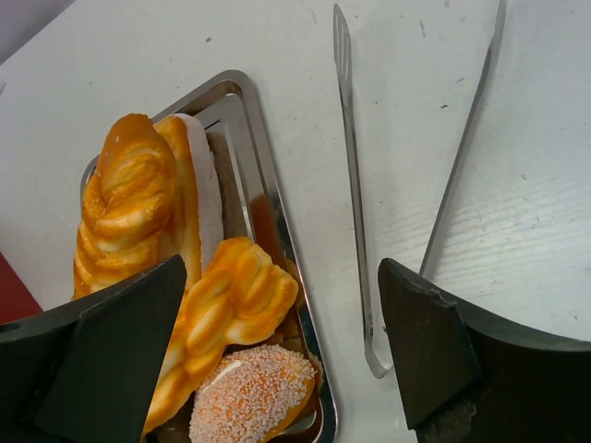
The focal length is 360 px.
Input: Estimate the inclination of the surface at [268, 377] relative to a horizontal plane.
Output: 32 degrees
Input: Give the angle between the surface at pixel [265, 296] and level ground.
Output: 46 degrees
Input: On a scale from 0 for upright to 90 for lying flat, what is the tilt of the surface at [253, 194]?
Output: 90 degrees
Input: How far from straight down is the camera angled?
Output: 30 degrees
